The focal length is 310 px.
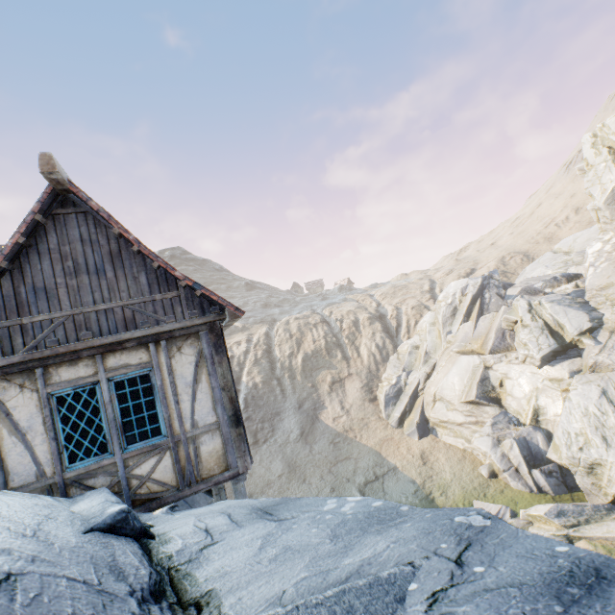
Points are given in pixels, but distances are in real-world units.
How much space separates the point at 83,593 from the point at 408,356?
32242 mm

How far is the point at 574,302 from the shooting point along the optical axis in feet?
69.6

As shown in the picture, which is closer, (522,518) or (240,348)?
(522,518)

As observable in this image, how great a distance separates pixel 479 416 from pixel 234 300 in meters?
65.9

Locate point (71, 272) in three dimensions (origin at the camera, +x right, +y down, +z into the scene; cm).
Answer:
(-411, -61, 536)

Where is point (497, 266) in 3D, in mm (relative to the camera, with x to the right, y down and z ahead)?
(26616, -5728, 43125)

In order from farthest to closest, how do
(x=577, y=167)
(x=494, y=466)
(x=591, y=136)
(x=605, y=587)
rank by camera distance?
(x=577, y=167) > (x=591, y=136) > (x=494, y=466) > (x=605, y=587)

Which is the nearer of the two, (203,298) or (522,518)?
(203,298)

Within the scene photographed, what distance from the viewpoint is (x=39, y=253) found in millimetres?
5246

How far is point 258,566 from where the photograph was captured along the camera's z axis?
3.23 metres

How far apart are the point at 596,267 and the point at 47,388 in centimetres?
3068

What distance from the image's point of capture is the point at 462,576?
2.47 meters

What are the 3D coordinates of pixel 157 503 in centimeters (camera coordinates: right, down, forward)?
(-265, 345, 542)

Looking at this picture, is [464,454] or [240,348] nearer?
[464,454]

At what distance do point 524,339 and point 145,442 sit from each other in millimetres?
24297

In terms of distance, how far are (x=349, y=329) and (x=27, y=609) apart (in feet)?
135

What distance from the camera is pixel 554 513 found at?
46.2 feet

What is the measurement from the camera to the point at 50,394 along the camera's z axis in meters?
5.17

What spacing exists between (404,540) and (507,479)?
19.4 metres

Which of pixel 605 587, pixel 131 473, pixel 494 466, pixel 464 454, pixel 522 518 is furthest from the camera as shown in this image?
pixel 464 454

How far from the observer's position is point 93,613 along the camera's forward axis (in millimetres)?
2436

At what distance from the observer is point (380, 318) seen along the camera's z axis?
45344mm

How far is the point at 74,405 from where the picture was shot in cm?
526
